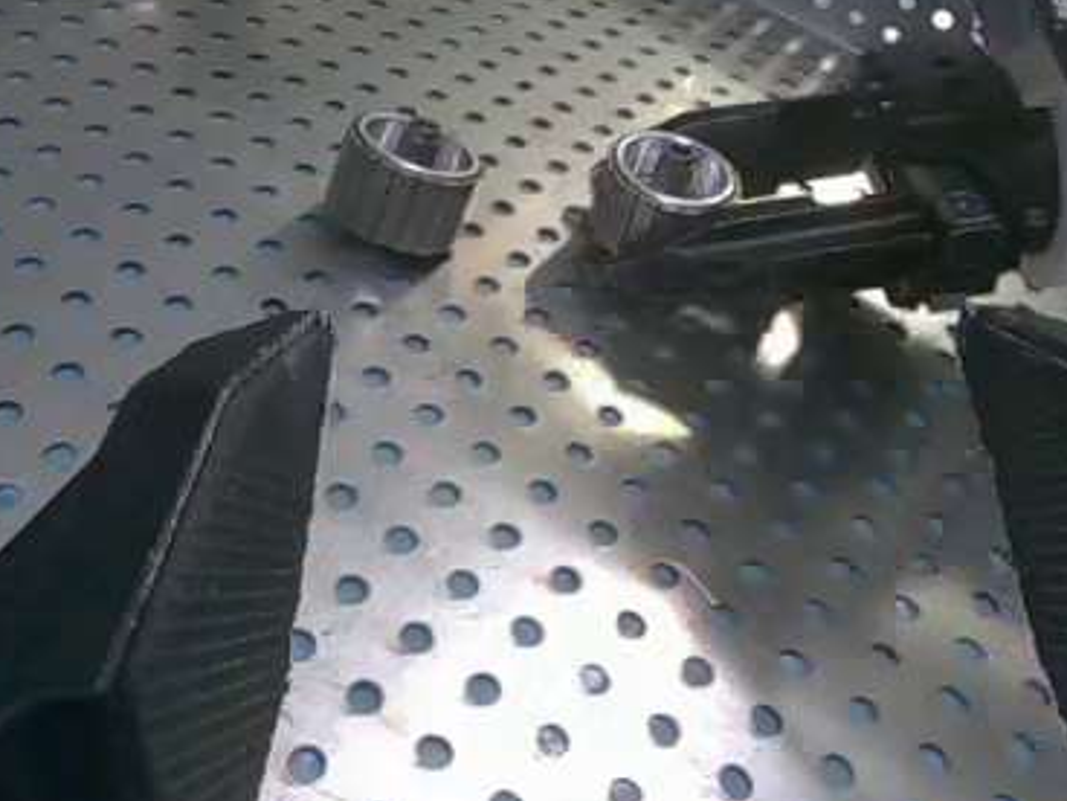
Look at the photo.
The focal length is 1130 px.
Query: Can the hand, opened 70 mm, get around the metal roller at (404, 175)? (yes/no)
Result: yes
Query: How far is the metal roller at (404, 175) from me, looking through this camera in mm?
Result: 258
